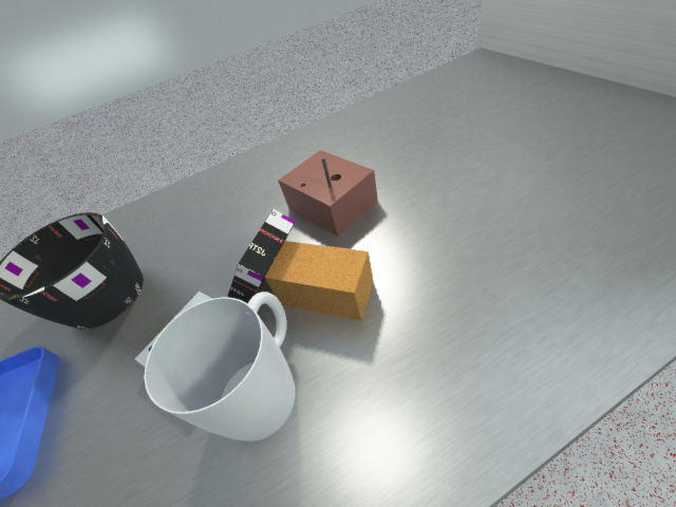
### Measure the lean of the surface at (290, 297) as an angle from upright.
0 deg

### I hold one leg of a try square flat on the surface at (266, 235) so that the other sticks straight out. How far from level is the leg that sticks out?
55 deg

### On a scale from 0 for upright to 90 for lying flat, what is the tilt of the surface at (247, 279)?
0 deg

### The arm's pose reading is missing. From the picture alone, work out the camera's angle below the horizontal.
47 deg

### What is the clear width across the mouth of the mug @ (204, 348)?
8.4 centimeters

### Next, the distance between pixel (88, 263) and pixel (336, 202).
28.1 centimeters

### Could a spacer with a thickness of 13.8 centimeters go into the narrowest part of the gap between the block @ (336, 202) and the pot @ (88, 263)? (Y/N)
Y

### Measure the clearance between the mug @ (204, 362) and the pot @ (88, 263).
17.3 centimeters

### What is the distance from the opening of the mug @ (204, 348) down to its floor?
10.3 centimeters

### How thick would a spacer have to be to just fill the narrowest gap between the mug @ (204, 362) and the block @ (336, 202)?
14.3 centimeters

